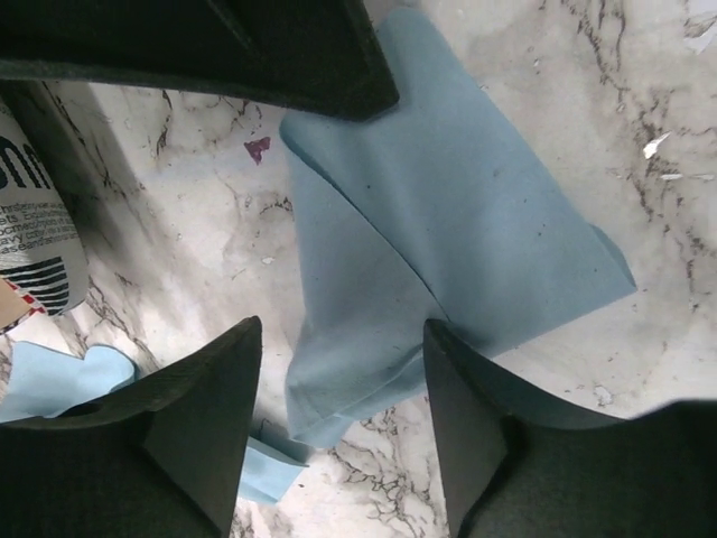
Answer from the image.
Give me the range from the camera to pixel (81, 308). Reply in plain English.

It's about 192 millimeters away.

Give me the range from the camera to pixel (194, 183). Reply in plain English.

It's about 151 millimeters away.

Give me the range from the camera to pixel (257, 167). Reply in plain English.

It's about 142 millimeters away.

